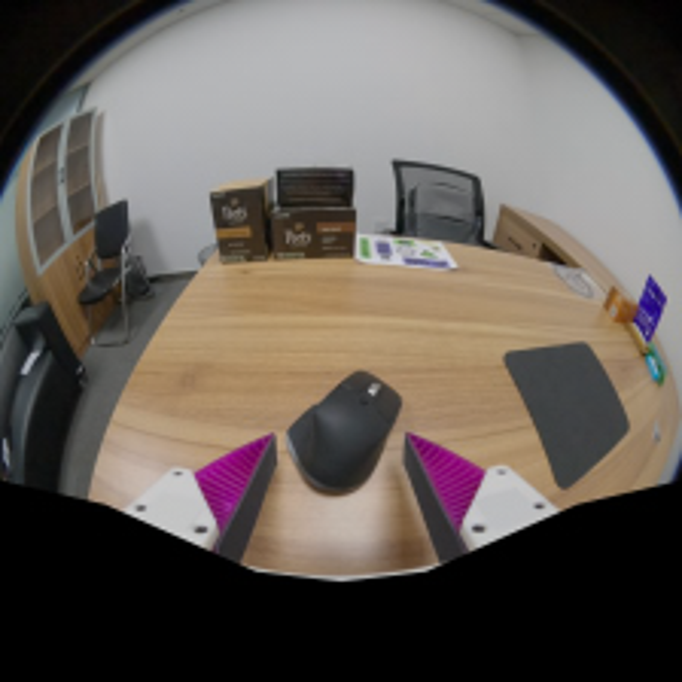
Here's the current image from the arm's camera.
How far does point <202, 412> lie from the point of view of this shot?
Depth: 24.1 centimetres.
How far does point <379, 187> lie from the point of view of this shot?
Depth: 141.8 centimetres.
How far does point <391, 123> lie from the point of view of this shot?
Depth: 112.4 centimetres.
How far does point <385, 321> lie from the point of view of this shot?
Depth: 35.2 centimetres.
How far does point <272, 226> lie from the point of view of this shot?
Depth: 42.2 centimetres.
